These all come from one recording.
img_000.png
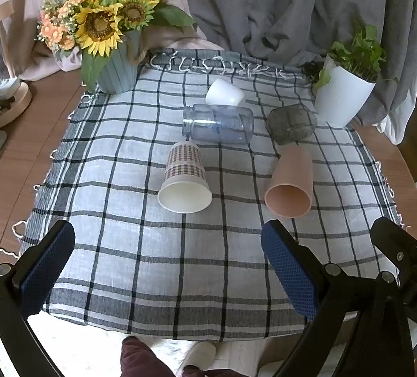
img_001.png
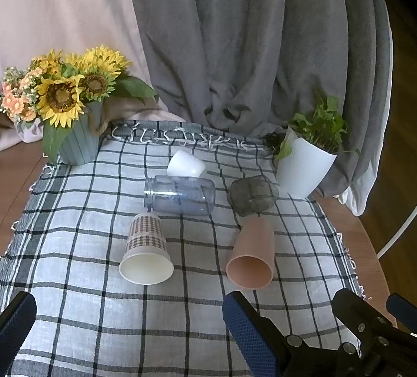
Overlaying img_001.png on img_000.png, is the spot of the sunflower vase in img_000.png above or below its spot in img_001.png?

Above.

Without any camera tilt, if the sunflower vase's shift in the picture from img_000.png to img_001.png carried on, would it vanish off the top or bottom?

Bottom.

